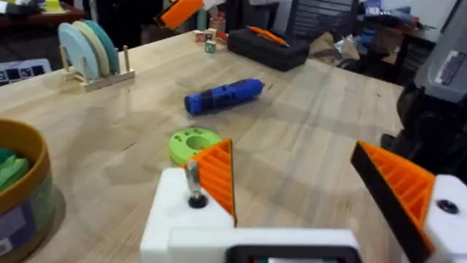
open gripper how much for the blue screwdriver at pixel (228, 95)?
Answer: Roughly 1.8 in.
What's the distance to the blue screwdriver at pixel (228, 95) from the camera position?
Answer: Roughly 21.7 in.
